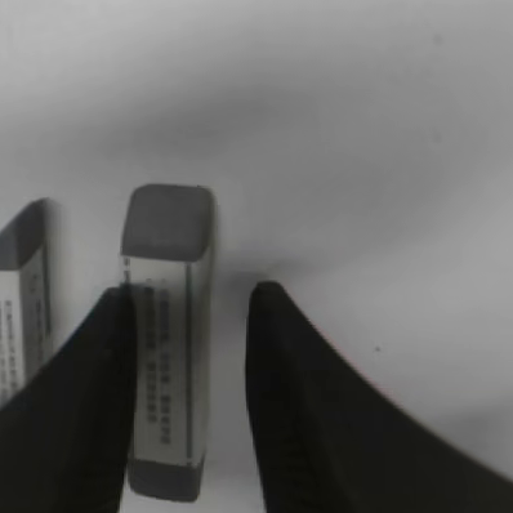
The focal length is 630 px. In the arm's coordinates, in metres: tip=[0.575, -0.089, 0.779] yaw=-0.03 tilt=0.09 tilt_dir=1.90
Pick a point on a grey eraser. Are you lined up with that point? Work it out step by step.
Grey eraser: at (168, 343)
Where the gripper would land: (193, 334)
Gap right in the picture ≈ -0.005 m
Gap up in the picture ≈ -0.002 m
Picture right, in the arm's axes = (cos(yaw), sin(yaw)) = (cos(-0.03), sin(-0.03)) = (1.000, -0.030)
Picture up, in the arm's axes = (-sin(yaw), cos(yaw)) = (0.030, 1.000)
Move = gap right × picture right + gap up × picture up = -0.005 × (1.000, -0.030) + (-0.002) × (0.030, 1.000) = (-0.005, -0.002) m
Goal = tip + move = (0.575, -0.089) + (-0.005, -0.002) = (0.570, -0.091) m
Distance to move = √((-0.005)² + (-0.002)²) = 0.005 m
Lined up (within 0.02 m)? 0.005 < 0.02, so yes
